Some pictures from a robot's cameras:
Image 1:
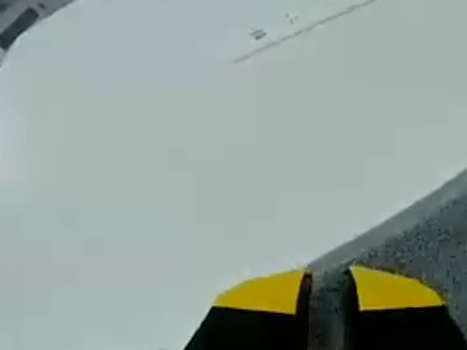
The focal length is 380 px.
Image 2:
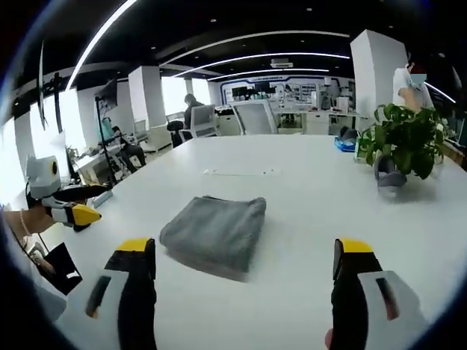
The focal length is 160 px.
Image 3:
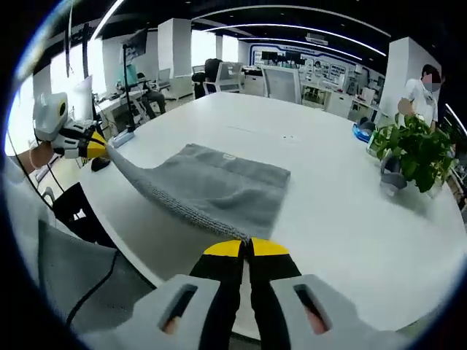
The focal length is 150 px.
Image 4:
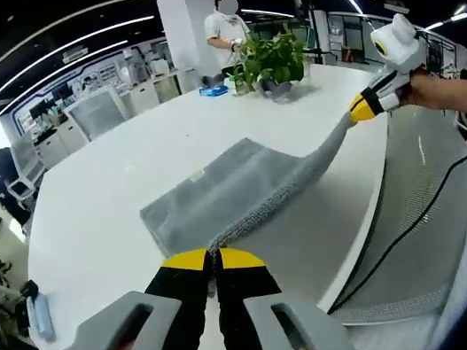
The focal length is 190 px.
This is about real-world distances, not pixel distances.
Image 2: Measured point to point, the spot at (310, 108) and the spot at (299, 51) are 307.5cm apart.
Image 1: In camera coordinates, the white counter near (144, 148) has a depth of 30.7cm.
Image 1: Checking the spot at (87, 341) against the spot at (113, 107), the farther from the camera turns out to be the spot at (113, 107).
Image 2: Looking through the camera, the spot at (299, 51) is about 363.0cm away.
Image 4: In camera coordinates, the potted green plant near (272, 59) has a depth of 71.2cm.
